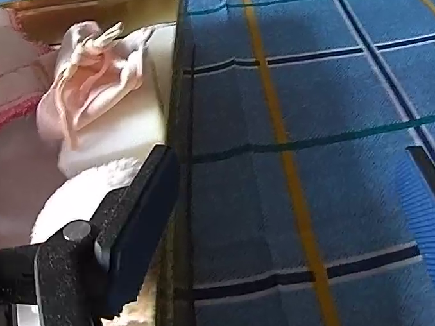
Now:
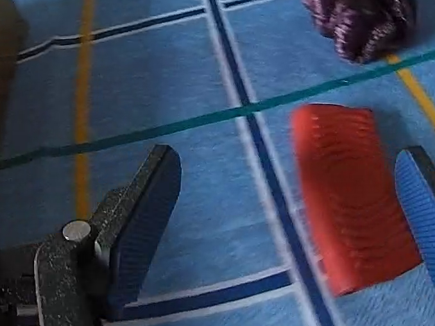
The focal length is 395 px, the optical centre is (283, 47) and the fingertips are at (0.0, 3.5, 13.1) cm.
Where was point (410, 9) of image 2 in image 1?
out of view
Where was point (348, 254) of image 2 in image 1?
out of view
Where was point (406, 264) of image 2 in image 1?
out of view
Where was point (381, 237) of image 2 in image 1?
out of view
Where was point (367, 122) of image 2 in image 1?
out of view
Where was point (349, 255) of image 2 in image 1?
out of view
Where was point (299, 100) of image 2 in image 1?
out of view
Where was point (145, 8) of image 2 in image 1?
[310, 43]
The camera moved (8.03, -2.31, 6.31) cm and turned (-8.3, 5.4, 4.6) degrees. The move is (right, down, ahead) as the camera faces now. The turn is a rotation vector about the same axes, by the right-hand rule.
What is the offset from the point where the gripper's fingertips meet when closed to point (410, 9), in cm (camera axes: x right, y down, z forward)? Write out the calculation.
Match in image 1: out of view, so can't triangulate
Estimated depth: about 19.8 cm
Right of the camera: about 6.6 cm
Down from the camera: about -1.9 cm
From the fingertips = (right, down, depth) - fingertips = (6.6, -1.9, 19.8) - (0.0, 3.5, 13.1) = (6.6, -5.4, 6.7) cm
Is that point where the fingertips would close? no
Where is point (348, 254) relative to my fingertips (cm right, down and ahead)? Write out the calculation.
Match in image 1: out of view, so can't triangulate
Estimated depth: about 12.0 cm
Right of the camera: about 2.2 cm
Down from the camera: about 7.1 cm
From the fingertips = (right, down, depth) - fingertips = (2.2, 7.1, 12.0) - (0.0, 3.5, 13.1) = (2.2, 3.6, -1.1) cm
Is that point where the fingertips would close? no
